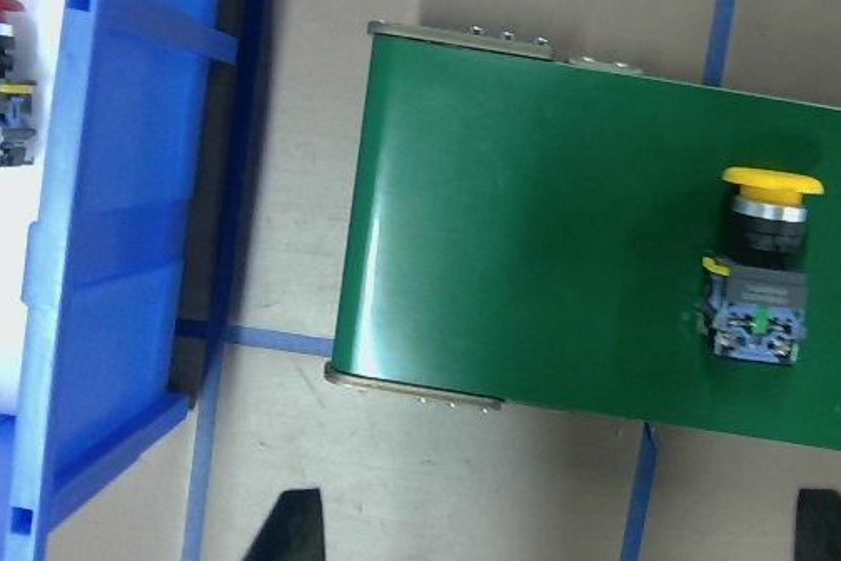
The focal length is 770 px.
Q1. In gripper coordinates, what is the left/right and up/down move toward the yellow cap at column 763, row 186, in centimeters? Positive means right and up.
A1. [9.3, 5.6]

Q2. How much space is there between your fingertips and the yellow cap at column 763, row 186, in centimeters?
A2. 20.0

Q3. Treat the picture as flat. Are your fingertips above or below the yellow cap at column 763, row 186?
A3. below

